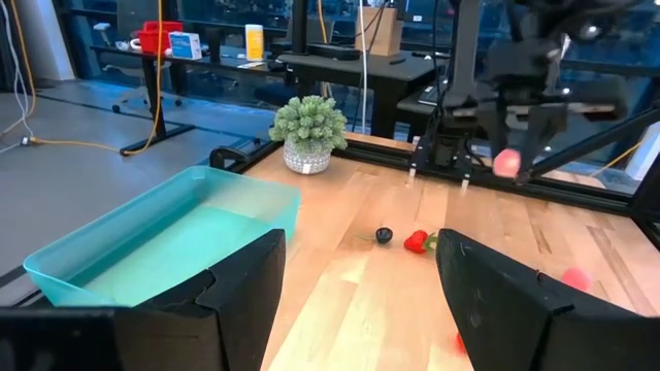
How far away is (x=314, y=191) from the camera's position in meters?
0.62

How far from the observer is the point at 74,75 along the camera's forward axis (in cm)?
464.7

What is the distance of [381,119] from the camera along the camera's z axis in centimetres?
110.5

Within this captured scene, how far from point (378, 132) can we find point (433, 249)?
0.70 metres

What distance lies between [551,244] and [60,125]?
14.187ft

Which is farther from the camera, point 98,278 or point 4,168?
point 4,168

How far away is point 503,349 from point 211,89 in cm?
428.1

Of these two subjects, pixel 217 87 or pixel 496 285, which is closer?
pixel 496 285

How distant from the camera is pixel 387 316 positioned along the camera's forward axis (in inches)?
14.67

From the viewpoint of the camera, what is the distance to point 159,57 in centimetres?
239.2

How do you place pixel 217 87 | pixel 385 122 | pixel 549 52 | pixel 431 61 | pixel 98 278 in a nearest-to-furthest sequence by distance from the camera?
pixel 549 52 → pixel 98 278 → pixel 385 122 → pixel 431 61 → pixel 217 87

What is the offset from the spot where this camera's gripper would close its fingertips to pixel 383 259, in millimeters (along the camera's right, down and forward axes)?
(59, 78, 352)

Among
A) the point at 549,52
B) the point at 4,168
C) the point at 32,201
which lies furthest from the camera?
the point at 4,168

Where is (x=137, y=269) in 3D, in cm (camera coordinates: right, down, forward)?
(-23.8, 9.9, 40.5)

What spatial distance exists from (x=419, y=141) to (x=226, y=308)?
770 mm

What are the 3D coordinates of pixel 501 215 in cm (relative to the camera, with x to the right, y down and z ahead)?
(29.9, 4.8, 58.9)

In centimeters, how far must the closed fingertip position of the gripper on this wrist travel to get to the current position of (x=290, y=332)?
27.4

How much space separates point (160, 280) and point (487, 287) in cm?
40.5

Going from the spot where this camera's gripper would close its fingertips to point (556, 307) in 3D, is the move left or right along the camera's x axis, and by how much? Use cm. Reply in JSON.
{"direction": "right", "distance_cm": 3.0}

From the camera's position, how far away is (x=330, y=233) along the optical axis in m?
0.50

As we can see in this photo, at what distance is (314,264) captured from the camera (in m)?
0.44

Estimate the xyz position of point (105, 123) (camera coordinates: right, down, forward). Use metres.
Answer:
(-2.434, -0.705, 3.544)

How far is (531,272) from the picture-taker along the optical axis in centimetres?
7.4

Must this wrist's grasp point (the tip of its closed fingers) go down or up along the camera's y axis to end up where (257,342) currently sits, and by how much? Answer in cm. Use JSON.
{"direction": "down", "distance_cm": 1.9}

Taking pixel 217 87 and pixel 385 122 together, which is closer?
pixel 385 122

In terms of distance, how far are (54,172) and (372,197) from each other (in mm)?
2997

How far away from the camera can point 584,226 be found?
579 mm
